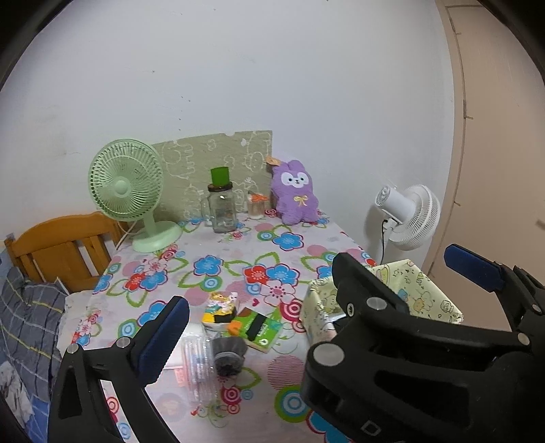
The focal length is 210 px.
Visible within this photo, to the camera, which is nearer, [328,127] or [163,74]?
[163,74]

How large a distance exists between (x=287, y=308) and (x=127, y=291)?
1.182 ft

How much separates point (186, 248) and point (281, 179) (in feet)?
1.16

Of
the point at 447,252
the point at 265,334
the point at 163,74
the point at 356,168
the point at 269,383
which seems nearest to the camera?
the point at 447,252

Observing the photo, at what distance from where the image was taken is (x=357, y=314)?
6.4 cm

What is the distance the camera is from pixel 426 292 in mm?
260

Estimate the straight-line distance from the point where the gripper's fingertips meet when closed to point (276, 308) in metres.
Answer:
0.25

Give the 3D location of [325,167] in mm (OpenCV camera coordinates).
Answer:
(189, -266, 741)

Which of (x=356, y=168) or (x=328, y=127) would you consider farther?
(x=356, y=168)

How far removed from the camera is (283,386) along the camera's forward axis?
0.23m

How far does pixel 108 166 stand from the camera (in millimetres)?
350

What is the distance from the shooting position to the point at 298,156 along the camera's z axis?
698 mm

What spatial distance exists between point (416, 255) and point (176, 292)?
136.5cm

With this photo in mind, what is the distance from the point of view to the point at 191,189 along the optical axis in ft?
2.16

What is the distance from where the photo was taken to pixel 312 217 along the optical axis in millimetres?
648

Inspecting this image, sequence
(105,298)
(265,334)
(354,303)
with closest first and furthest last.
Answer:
1. (354,303)
2. (265,334)
3. (105,298)

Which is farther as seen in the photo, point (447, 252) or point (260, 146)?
point (260, 146)

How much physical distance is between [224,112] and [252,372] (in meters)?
0.68

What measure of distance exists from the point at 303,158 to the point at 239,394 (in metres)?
0.71

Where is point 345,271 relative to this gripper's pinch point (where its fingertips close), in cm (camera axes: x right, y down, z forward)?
(3.4, -1.9, -3.6)

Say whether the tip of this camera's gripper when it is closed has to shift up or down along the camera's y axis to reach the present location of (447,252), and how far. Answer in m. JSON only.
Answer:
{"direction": "up", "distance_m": 0.024}

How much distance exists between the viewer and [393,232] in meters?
0.77

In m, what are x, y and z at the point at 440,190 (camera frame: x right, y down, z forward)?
(1.017, -0.292, 0.962)

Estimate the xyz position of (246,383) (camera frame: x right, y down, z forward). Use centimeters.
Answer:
(-4.0, 20.0, 23.8)

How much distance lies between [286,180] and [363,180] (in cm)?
38.5

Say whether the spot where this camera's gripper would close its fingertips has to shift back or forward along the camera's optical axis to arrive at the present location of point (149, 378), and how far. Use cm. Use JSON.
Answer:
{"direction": "back", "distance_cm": 7.1}

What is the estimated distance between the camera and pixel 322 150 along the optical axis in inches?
27.78
